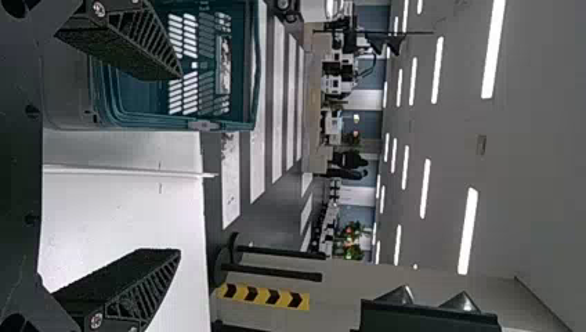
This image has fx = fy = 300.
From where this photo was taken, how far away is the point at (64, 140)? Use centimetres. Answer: 32cm
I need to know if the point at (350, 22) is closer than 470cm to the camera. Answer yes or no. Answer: no
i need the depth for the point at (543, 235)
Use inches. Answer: 97in
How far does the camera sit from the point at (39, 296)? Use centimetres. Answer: 12cm
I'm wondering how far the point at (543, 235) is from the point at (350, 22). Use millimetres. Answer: 7650mm
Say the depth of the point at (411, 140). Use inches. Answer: 314in
